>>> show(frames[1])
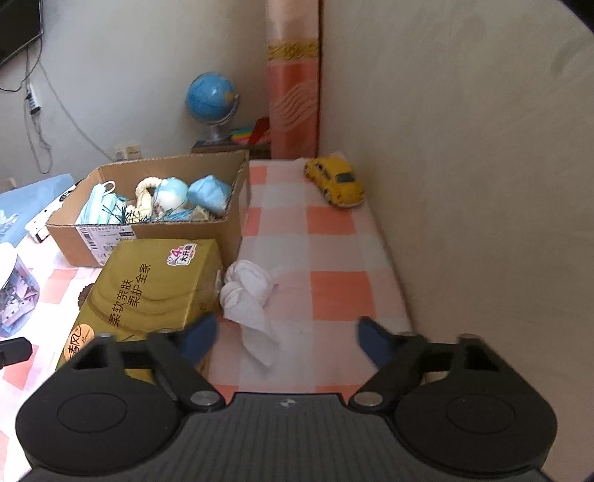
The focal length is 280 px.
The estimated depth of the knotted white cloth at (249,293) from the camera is 20.7 centimetres.
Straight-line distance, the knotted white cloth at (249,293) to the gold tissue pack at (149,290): 7.5 centimetres.
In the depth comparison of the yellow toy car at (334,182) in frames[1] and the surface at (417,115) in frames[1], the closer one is the surface at (417,115) in frames[1].
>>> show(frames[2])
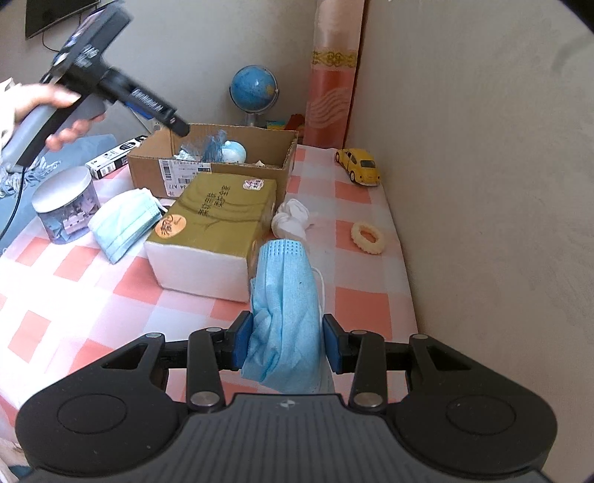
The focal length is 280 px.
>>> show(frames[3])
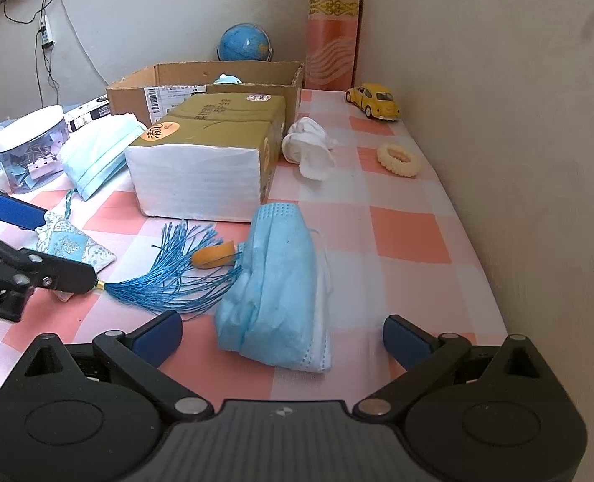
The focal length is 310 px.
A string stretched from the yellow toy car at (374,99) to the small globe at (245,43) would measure 80.2 centimetres.
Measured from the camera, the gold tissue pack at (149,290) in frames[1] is 17.1 centimetres away.
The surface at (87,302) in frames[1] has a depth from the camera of 16.1 centimetres.
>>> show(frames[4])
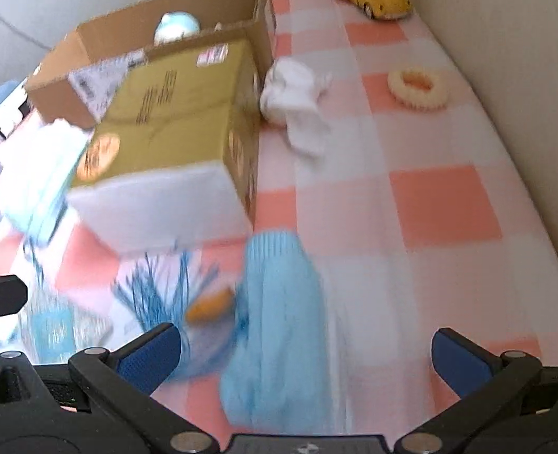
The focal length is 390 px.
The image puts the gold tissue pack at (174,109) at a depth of 20.8 centimetres.
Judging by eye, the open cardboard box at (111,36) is 38.2 centimetres from the camera.
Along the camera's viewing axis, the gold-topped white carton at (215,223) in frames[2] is 23.6 centimetres out.
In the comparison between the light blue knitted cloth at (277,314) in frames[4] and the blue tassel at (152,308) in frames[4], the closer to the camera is the light blue knitted cloth.
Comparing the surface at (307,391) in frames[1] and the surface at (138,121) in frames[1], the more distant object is the surface at (138,121) in frames[1].
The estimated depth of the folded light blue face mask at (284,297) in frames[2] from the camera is 12.9 centimetres.
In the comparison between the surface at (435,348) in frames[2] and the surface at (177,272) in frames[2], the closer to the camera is the surface at (435,348) in frames[2].
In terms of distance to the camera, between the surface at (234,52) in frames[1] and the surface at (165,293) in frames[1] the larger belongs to the surface at (234,52) in frames[1].
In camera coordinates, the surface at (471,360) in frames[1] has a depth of 7.2 centimetres.
